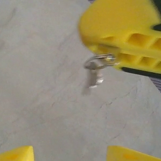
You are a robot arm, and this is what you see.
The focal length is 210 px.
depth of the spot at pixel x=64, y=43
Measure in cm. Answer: approx. 47.8 cm
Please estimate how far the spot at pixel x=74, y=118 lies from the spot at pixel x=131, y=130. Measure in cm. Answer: approx. 14.4 cm
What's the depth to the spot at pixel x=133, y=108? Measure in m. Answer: approx. 0.506 m
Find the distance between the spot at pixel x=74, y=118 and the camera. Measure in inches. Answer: approx. 15.9 in
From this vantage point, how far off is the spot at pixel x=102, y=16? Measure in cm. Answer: approx. 10.6 cm
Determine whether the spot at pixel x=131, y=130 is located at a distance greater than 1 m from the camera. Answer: no
